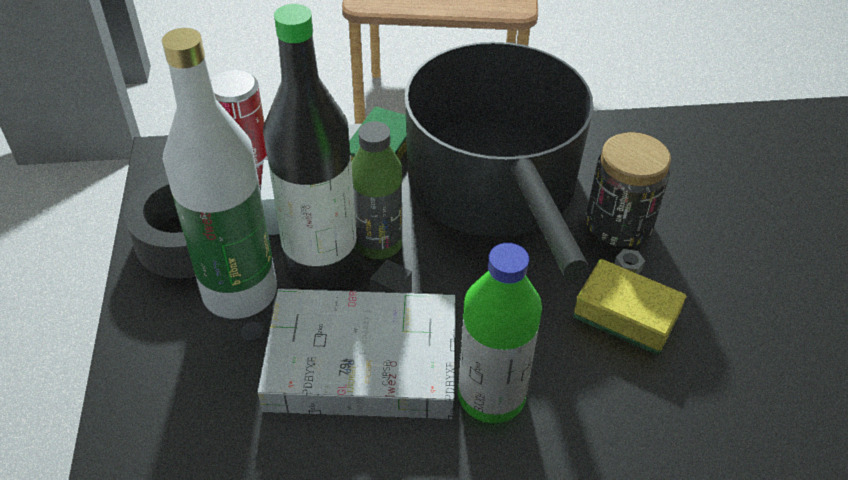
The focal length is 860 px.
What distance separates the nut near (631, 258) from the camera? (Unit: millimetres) 904 millimetres
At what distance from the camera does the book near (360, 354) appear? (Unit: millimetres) 786 millimetres
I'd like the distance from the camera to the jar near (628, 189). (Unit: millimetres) 859 millimetres
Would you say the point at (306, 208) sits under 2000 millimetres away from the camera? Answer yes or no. yes
